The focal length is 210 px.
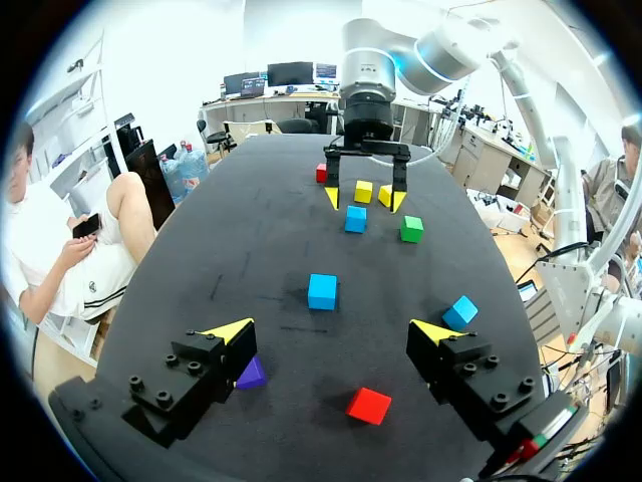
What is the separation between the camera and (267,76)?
2068mm

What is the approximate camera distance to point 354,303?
252 millimetres

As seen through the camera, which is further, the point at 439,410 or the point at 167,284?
the point at 167,284

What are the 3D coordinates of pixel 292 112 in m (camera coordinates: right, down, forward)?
(-0.547, -1.889, 2.546)

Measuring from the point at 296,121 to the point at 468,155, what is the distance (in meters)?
1.606

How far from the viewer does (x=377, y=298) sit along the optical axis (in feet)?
0.847

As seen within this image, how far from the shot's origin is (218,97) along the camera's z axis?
6.763 feet

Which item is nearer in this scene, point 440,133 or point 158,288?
point 158,288

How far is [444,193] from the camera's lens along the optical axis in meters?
0.458

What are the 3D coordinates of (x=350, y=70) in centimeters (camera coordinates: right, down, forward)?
(3.1, -27.4, 24.6)

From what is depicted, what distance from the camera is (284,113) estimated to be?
2561mm

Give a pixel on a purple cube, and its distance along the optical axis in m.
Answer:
[252,374], 0.160 m

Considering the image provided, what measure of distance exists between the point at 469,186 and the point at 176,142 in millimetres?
3109

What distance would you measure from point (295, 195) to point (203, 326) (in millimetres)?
291

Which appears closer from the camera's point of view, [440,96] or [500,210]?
[500,210]

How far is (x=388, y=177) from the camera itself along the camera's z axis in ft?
1.588

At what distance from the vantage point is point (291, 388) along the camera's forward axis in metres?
0.178

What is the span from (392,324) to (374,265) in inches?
3.61
